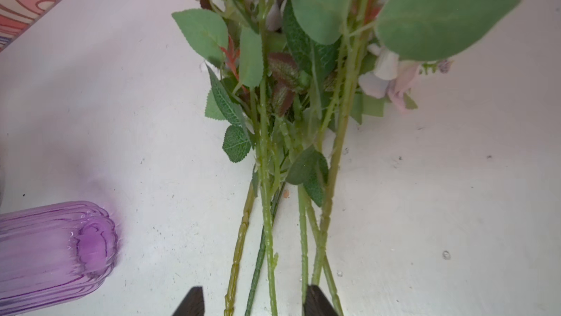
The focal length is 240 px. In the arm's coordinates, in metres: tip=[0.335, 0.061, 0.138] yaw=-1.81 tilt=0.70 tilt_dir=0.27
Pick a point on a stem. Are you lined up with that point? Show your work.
Stem: at (230, 294)
Spot straight below the gripper: (300, 248)
Gap right in the image ≈ -0.073 m
Gap up in the image ≈ -0.050 m
Image right, in the arm's axes = (cos(yaw), sin(yaw)) = (cos(-1.81), sin(-1.81)) = (-0.237, -0.972)
Image up, in the arm's axes = (-sin(yaw), cos(yaw)) = (0.972, -0.237)
Move = gap right * image right + gap up * image up = -0.073 * (-0.237, -0.972) + (-0.050) * (0.972, -0.237) = (-0.031, 0.083) m
New position = tip + move = (0.335, 0.061) + (-0.031, 0.083) = (0.304, 0.144) m
Distance to move = sqrt((-0.031)^2 + 0.083^2) = 0.089 m
Lined up (within 0.02 m)? 0.089 >= 0.02, so no
